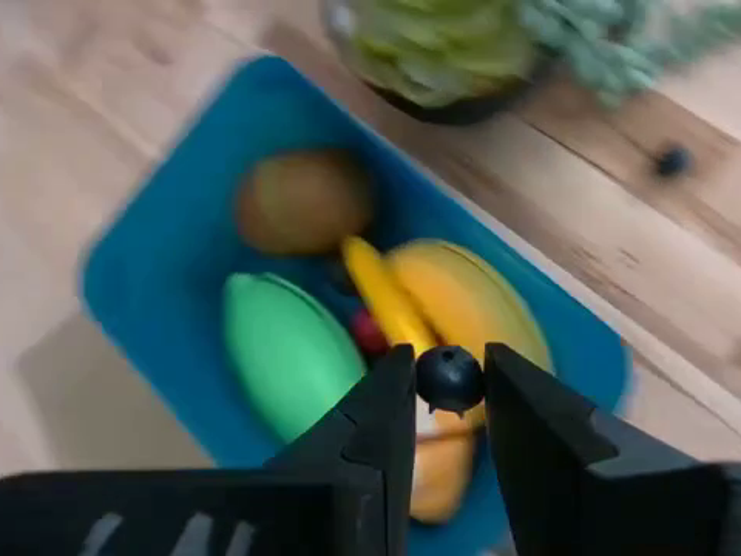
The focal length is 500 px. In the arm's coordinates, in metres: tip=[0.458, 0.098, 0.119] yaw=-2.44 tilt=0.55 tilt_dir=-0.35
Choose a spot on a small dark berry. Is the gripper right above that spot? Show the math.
Small dark berry: pixel (448, 376)
Where the gripper would land: (457, 364)
Gap right in the picture ~ 0.000 m
Gap up in the picture ~ -0.001 m
Picture right, in the arm's axes = (cos(yaw), sin(yaw)) = (cos(-2.44), sin(-2.44)) = (-0.764, -0.645)
Picture up, in the arm's axes = (-sin(yaw), cos(yaw)) = (0.645, -0.764)
Move = gap right * picture right + gap up * picture up = 0.000 * (-0.764, -0.645) + (-0.001) * (0.645, -0.764) = (-0.001, 0.001) m
Target = tip + move = (0.458, 0.098) + (-0.001, 0.001) = (0.457, 0.099) m
Distance to move = sqrt((-0.001)**2 + 0.001**2) = 0.001 m
Lined up (within 0.02 m)? 0.001 < 0.02, so yes
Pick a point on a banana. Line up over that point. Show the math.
Banana: pixel (397, 315)
Where the gripper would land: (457, 364)
Gap right in the picture ~ -0.040 m
Gap up in the picture ~ 0.014 m
Picture right, in the arm's axes = (cos(yaw), sin(yaw)) = (cos(-2.44), sin(-2.44)) = (-0.764, -0.645)
Picture up, in the arm's axes = (-sin(yaw), cos(yaw)) = (0.645, -0.764)
Move = gap right * picture right + gap up * picture up = -0.040 * (-0.764, -0.645) + 0.014 * (0.645, -0.764) = (0.040, 0.015) m
Target = tip + move = (0.458, 0.098) + (0.040, 0.015) = (0.498, 0.113) m
Distance to move = sqrt(0.040**2 + 0.015**2) = 0.043 m
Lined up to begin with (within 0.02 m)? 0.043 >= 0.02, so no
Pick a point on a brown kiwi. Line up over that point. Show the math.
Brown kiwi: pixel (303, 196)
Where the gripper would land: (457, 364)
Gap right in the picture ~ -0.075 m
Gap up in the picture ~ 0.061 m
Picture right, in the arm's axes = (cos(yaw), sin(yaw)) = (cos(-2.44), sin(-2.44)) = (-0.764, -0.645)
Picture up, in the arm's axes = (-sin(yaw), cos(yaw)) = (0.645, -0.764)
Move = gap right * picture right + gap up * picture up = -0.075 * (-0.764, -0.645) + 0.061 * (0.645, -0.764) = (0.097, 0.002) m
Target = tip + move = (0.458, 0.098) + (0.097, 0.002) = (0.555, 0.100) m
Distance to move = sqrt(0.097**2 + 0.002**2) = 0.097 m
Lined up to begin with (within 0.02 m)? 0.097 >= 0.02, so no
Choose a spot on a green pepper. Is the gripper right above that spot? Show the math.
Green pepper: pixel (284, 359)
Where the gripper would land: (457, 364)
Gap right in the picture ~ -0.084 m
Gap up in the picture ~ -0.004 m
Picture right, in the arm's axes = (cos(yaw), sin(yaw)) = (cos(-2.44), sin(-2.44)) = (-0.764, -0.645)
Picture up, in the arm's axes = (-sin(yaw), cos(yaw)) = (0.645, -0.764)
Move = gap right * picture right + gap up * picture up = -0.084 * (-0.764, -0.645) + (-0.004) * (0.645, -0.764) = (0.062, 0.057) m
Target = tip + move = (0.458, 0.098) + (0.062, 0.057) = (0.520, 0.155) m
Distance to move = sqrt(0.062**2 + 0.057**2) = 0.084 m
Lined up (within 0.02 m)? 0.084 >= 0.02, so no
